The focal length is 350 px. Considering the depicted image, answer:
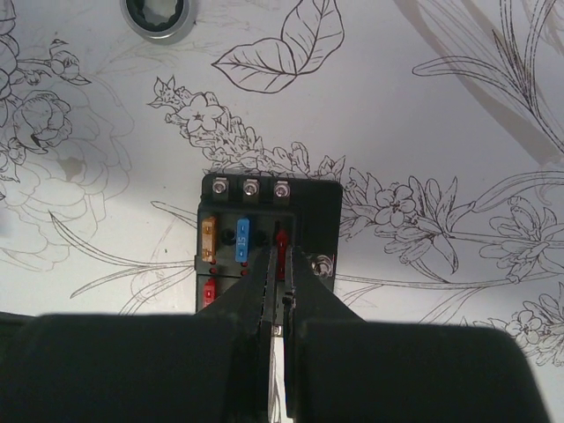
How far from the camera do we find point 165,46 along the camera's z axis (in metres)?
0.17

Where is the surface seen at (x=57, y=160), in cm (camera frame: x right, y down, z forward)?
(-11.8, -2.7, 17.8)

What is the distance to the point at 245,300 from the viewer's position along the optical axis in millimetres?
86

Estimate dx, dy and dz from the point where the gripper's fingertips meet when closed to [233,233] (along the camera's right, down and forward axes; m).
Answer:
(-0.020, -0.008, 0.020)

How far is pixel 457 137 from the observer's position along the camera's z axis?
0.17m

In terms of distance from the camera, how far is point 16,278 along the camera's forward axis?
0.19 metres

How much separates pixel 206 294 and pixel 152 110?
9.6 centimetres

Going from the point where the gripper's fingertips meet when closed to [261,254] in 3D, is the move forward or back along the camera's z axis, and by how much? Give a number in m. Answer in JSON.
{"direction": "back", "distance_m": 0.022}

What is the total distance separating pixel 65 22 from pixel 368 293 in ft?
0.67

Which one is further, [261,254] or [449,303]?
[449,303]

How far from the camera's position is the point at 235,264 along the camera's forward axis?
170 millimetres

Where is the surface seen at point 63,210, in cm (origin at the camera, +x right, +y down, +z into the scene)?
(-11.7, -0.2, 18.2)

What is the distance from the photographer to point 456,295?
0.18 metres

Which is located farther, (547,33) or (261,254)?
(547,33)

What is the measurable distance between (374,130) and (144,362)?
162mm

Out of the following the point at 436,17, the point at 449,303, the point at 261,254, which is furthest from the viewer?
the point at 449,303

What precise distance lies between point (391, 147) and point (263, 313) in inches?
4.84

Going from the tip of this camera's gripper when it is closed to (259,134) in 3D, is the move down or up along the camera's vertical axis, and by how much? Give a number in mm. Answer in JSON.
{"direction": "up", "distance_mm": 58}

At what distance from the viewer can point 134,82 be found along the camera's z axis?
0.17m

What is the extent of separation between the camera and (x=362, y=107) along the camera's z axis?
0.17 metres

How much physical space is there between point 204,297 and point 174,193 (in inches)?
2.19

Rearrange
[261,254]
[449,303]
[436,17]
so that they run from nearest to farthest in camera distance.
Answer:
1. [261,254]
2. [436,17]
3. [449,303]

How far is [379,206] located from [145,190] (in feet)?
0.40

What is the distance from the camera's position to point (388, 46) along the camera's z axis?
0.541 feet

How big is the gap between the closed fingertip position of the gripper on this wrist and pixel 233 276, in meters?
0.03

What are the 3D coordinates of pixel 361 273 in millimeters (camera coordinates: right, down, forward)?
(41, 32, 184)
